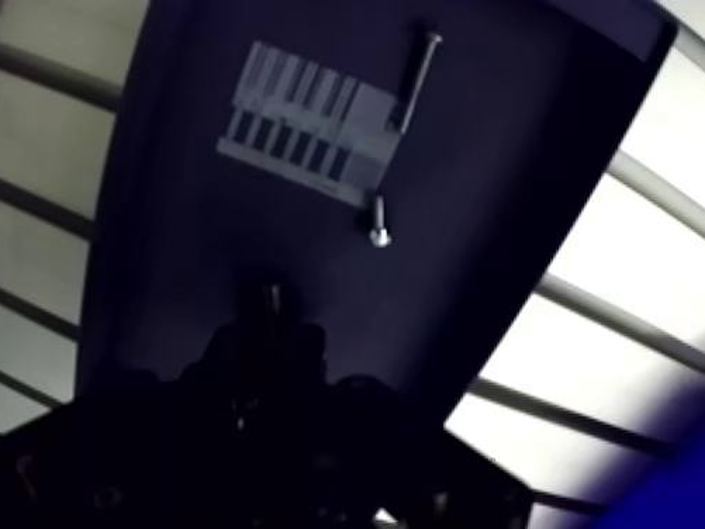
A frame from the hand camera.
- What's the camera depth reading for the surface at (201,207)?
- ~0.167 m
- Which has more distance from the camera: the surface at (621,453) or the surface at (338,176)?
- the surface at (621,453)
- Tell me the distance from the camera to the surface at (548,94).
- ~0.147 m
